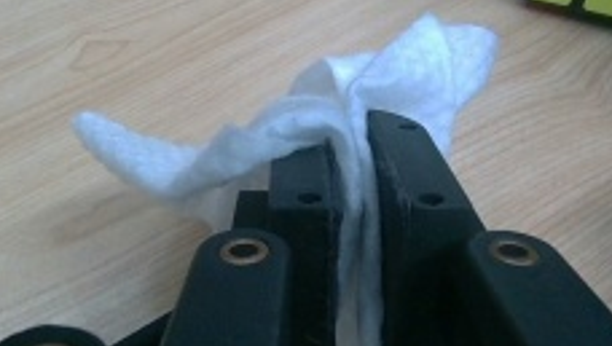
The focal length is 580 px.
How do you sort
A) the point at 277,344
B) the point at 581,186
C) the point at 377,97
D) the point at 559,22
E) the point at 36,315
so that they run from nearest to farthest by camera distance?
the point at 277,344, the point at 377,97, the point at 36,315, the point at 581,186, the point at 559,22

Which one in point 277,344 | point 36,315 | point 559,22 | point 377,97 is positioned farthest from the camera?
point 559,22

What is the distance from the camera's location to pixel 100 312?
0.468 feet

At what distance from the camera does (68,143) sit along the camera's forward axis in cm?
17.0

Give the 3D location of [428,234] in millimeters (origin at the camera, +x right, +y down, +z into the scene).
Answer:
(16, 8, 77)

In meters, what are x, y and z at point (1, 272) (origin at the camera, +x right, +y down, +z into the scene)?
(-0.077, 0.025, 0.146)

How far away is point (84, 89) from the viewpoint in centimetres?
18.2

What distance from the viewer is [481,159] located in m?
0.18

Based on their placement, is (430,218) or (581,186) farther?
(581,186)

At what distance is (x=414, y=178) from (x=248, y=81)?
115mm

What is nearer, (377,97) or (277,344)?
(277,344)

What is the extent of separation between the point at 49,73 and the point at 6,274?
7.0cm

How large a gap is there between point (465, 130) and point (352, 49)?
0.156ft

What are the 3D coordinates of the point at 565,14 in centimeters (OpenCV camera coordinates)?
(9.8, -6.0, 22.0)

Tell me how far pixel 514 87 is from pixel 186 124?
10.9cm

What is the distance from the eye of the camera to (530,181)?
0.574 ft

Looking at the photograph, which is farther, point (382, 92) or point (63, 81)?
point (63, 81)

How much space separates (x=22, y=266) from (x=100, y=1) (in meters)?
0.10

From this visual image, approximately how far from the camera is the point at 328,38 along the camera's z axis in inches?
7.97

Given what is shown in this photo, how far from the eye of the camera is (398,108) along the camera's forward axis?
0.350 ft

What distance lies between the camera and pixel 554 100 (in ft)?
0.64

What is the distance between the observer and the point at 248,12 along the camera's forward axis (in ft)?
0.68
